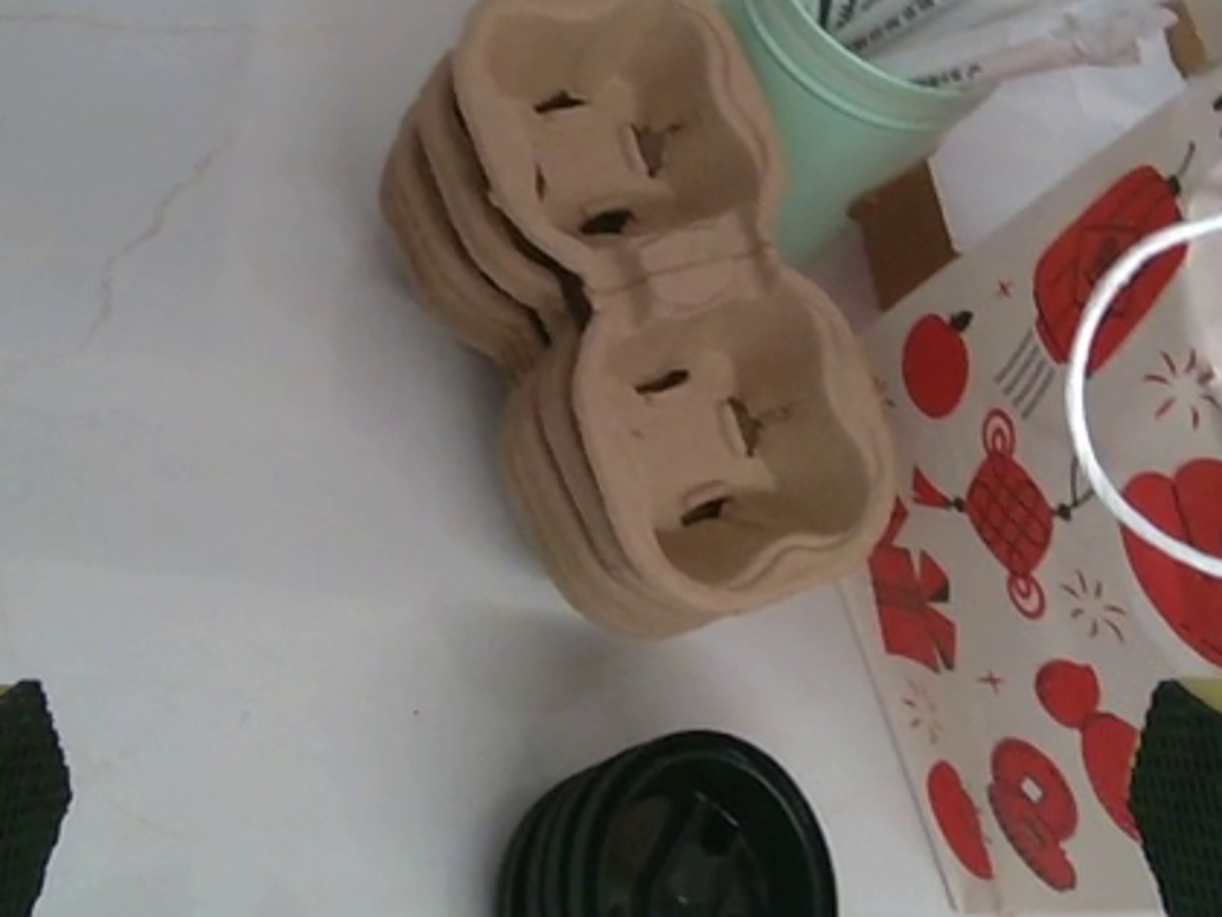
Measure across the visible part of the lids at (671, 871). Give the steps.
True size: about 10.3 cm
Endpoints: (498, 871), (830, 871)
Size in pixels = 830 - 498 = 332 px
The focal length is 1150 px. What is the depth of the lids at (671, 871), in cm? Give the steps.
Distance from the camera = focal length * true size / size in pixels = 1150 * 10.3 / 332 = 35.7 cm
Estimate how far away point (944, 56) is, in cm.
37.9
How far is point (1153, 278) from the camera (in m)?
0.30
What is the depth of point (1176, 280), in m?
0.29
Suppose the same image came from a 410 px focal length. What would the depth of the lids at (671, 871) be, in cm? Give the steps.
Distance from the camera = focal length * true size / size in pixels = 410 * 10.3 / 332 = 12.7 cm
